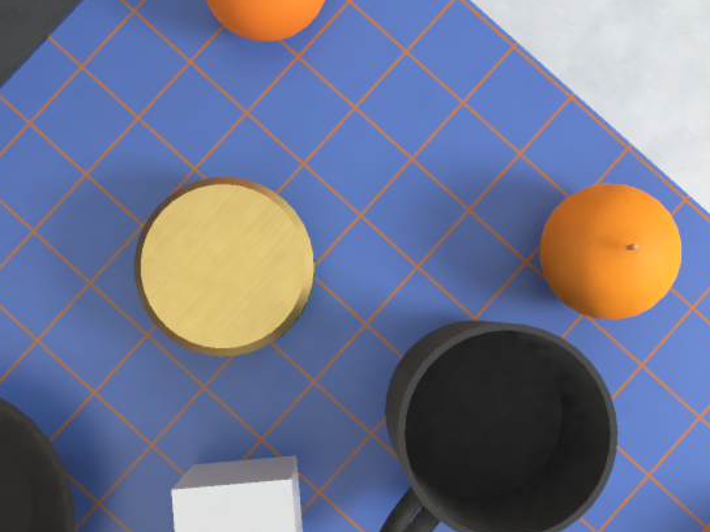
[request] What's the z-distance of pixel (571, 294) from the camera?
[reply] 441 mm.
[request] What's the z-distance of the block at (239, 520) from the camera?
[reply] 409 mm.
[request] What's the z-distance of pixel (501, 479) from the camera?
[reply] 475 mm.
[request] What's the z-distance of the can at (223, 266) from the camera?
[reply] 444 mm.
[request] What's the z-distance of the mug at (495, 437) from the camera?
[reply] 476 mm.
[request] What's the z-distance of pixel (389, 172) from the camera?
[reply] 484 mm.
